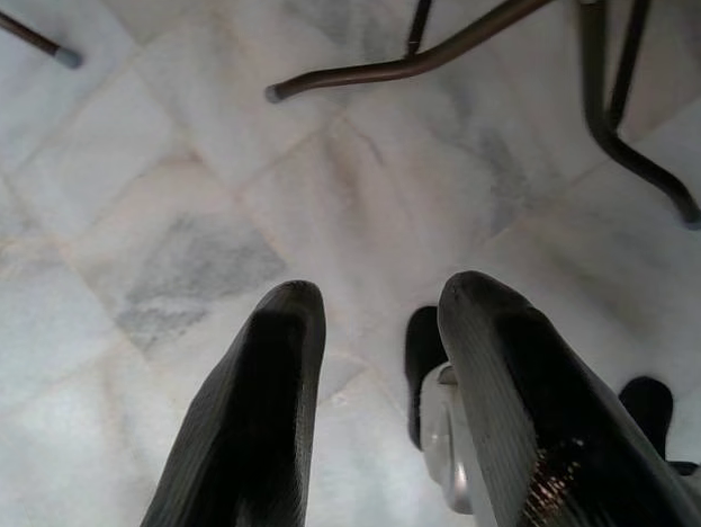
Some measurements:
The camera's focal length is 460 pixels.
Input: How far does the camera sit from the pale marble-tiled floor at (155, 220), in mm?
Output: It's 687 mm away.
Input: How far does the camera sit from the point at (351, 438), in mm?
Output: It's 644 mm away.
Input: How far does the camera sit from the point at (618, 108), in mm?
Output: It's 518 mm away.
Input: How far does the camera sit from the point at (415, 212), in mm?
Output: It's 669 mm away.
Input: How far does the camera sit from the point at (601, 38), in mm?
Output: It's 361 mm away.
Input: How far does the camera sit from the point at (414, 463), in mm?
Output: It's 637 mm away.
